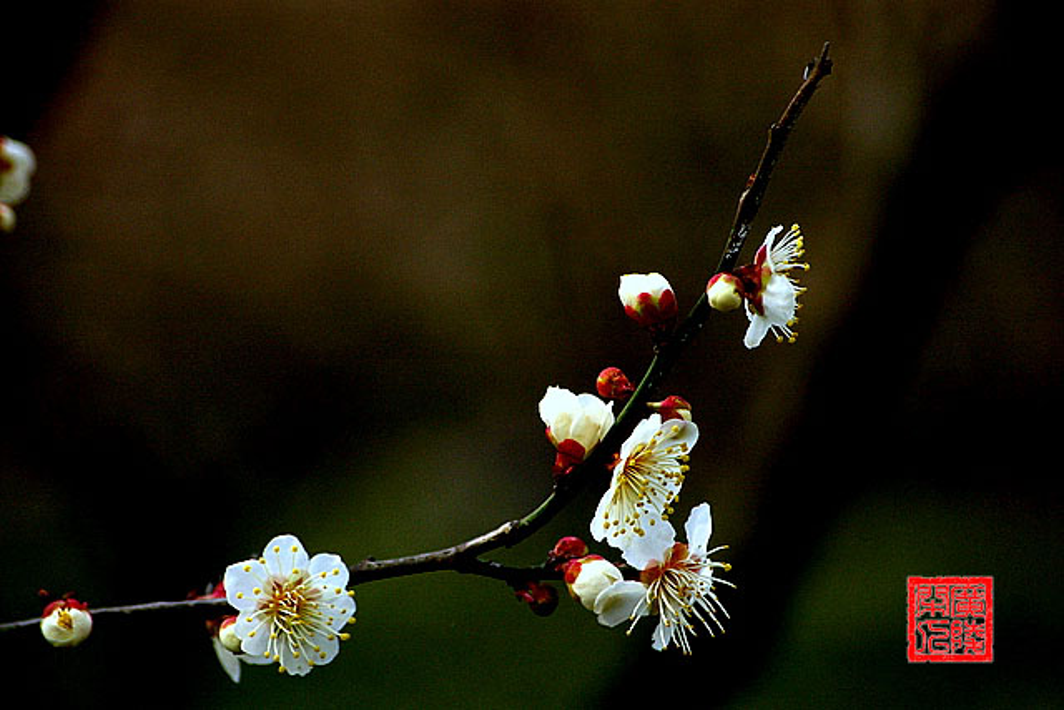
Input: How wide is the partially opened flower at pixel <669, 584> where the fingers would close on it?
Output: about 1.0 inches
